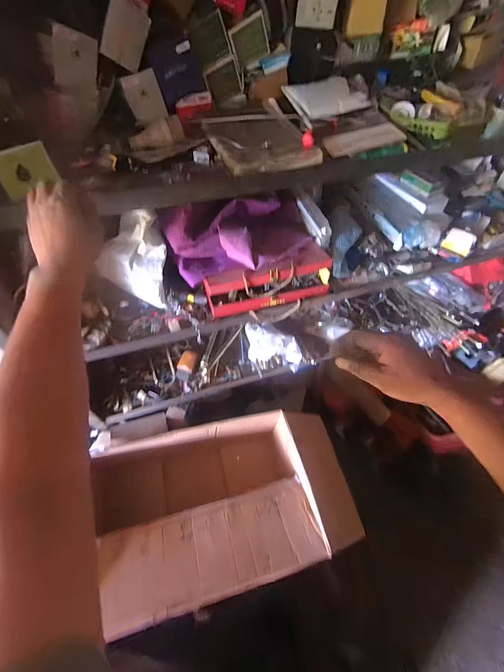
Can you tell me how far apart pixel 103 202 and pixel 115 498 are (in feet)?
3.212

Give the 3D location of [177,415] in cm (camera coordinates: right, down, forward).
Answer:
(-28.7, 30.4, 115.8)

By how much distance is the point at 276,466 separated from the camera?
1.185 metres

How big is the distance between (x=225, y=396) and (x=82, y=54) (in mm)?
1087

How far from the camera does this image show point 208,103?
71.4 centimetres

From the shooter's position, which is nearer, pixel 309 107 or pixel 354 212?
pixel 309 107

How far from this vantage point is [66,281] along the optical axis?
0.370 m

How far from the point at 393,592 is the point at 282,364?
3.977 ft

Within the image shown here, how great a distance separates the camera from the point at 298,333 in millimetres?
1305

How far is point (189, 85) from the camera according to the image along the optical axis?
68.1cm

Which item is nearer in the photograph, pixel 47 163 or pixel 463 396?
pixel 47 163

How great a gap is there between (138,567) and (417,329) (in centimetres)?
133.8

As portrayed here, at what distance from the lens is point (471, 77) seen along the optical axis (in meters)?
0.815

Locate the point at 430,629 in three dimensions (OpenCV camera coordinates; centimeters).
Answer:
(78.2, 128.6, 131.9)

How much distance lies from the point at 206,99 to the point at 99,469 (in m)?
1.156

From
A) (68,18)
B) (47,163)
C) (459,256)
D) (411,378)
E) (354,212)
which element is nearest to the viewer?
(411,378)

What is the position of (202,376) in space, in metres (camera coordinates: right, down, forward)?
(-0.186, 0.152, 1.136)

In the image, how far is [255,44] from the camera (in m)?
0.676

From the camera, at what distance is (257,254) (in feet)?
2.682

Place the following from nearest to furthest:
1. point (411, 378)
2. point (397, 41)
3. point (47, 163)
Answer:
point (411, 378) → point (47, 163) → point (397, 41)

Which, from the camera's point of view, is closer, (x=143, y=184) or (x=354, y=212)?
(x=143, y=184)

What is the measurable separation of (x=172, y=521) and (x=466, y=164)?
1747mm

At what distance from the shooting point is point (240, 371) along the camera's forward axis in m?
1.208
